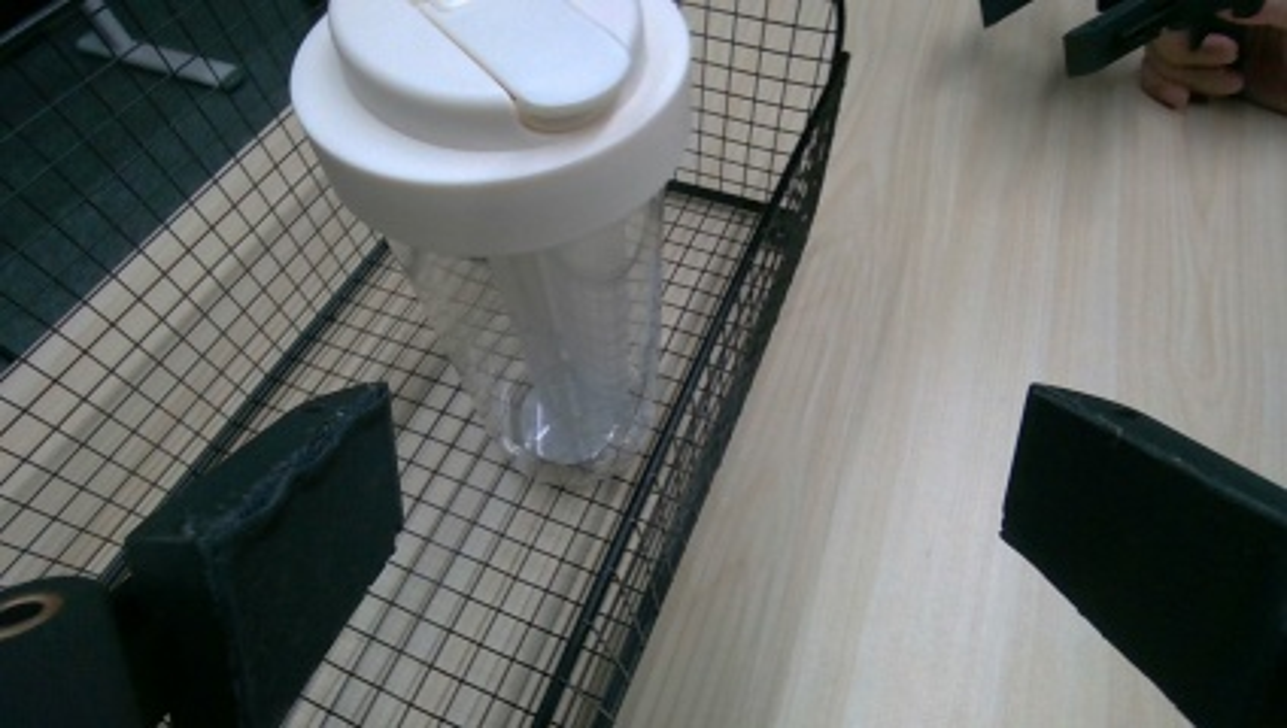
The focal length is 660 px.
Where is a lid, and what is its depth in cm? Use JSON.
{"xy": [493, 110], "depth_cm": 11.8}
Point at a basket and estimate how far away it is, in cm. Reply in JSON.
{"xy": [207, 298], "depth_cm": 34.4}
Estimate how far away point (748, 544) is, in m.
0.262
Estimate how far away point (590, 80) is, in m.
0.118
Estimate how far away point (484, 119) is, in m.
0.119
